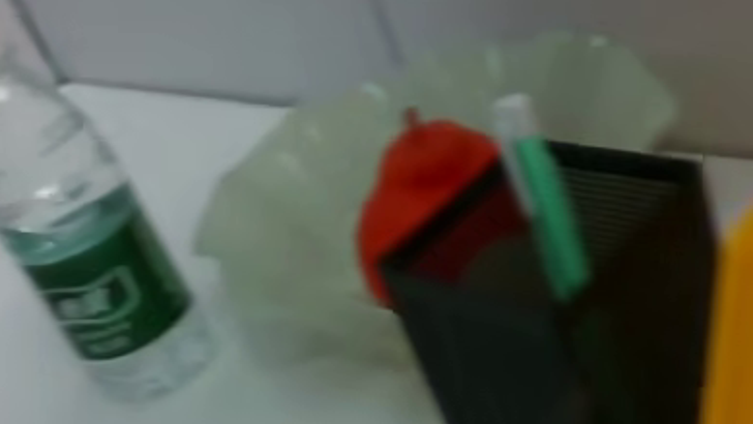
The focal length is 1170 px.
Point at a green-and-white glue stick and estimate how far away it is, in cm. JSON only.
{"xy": [541, 200], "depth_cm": 36.5}
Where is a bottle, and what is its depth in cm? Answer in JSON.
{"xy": [74, 219], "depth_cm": 48.8}
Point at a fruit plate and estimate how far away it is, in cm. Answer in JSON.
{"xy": [277, 200], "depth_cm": 57.1}
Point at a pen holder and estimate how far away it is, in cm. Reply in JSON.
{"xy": [587, 395], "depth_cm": 31.9}
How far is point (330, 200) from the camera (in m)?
0.586
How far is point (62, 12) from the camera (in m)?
0.888
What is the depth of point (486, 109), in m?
0.593
